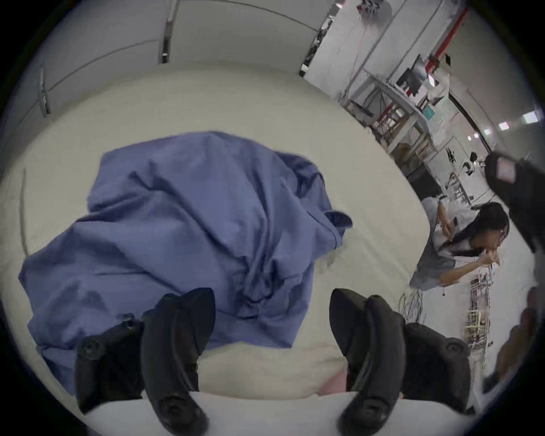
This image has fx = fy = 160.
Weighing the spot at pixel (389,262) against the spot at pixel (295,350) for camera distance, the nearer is the spot at pixel (295,350).
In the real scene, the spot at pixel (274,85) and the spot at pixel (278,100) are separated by 15.3 centimetres, point to point.
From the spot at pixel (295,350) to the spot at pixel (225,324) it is 8.8 centimetres.
